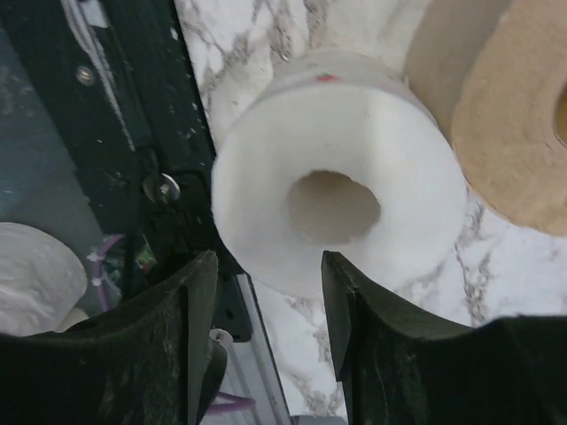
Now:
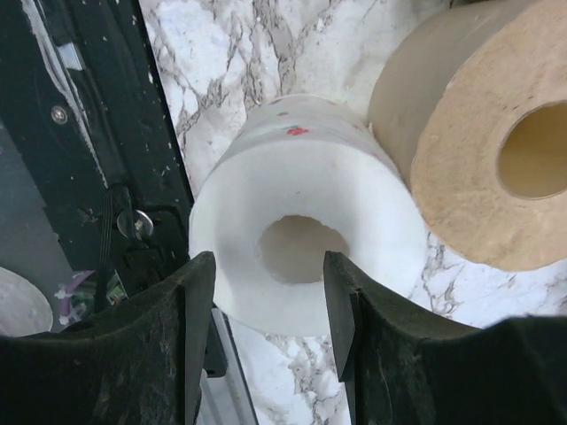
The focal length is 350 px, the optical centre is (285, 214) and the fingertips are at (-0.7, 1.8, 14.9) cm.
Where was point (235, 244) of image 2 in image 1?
[260, 203]
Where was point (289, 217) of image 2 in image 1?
[317, 172]
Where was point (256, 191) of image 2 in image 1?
[281, 144]
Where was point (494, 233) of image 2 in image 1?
[544, 193]
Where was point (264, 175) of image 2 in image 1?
[290, 125]
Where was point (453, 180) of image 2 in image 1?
[500, 132]
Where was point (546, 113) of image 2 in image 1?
out of view
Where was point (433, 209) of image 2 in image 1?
[476, 165]
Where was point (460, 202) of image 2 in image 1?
[507, 157]
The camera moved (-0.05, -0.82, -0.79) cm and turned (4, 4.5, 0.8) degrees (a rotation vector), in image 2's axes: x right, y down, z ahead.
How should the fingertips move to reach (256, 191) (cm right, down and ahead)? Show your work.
Same point in image 1: (281, 144)
Lens distortion: small
With the camera's turn undone = (281, 144) rotated by (-4, -4.5, -0.8) degrees = (253, 169)
Shift in y = 169 − 191 = -22 px
Pixels from centre = 169 − 214 = -45 px
Depth = (focal length × move down − pixels from centre × move ahead) ÷ shift = (350 × (-0.82) − (-45) × (-0.79)) ÷ (-22) = (-287 − 35.55) ÷ (-22) = -322.55 ÷ (-22) = 14.7 cm
Right of the camera = (x − centre x) × depth ÷ focal length = (256 − 285) × 14.7 ÷ 350 = -1.2 cm
Down from the camera = (y − centre y) × depth ÷ focal length = (191 − 214) × 14.7 ÷ 350 = -1.0 cm
Offset = (right, down, depth) − fingertips = (-1.2, -1.0, 14.7) − (-0.7, 1.8, 14.9) = (-0.5, -2.8, -0.2) cm
Would closing now pinch that exact spot? no
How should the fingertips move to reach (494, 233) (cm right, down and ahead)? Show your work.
Same point in image 1: (544, 193)
Lens distortion: small
With the camera's turn undone = (544, 193) rotated by (-4, -4.5, -0.8) degrees = (503, 215)
Shift in y = 215 − 233 = -18 px
Pixels from centre = 215 − 214 = 1 px
Depth = (focal length × move down − pixels from centre × move ahead) ÷ shift = (350 × (-0.82) − 1 × (-0.79)) ÷ (-18) = (-287 − (-0.79)) ÷ (-18) = -286.21 ÷ (-18) = 15.9 cm
Right of the camera = (x − centre x) × depth ÷ focal length = (494 − 285) × 15.9 ÷ 350 = 9.5 cm
Down from the camera = (y − centre y) × depth ÷ focal length = (233 − 214) × 15.9 ÷ 350 = 0.9 cm
Offset = (right, down, depth) − fingertips = (9.5, 0.9, 15.9) − (-0.7, 1.8, 14.9) = (10.2, -0.9, 1.0) cm
Would closing now pinch that exact spot? no
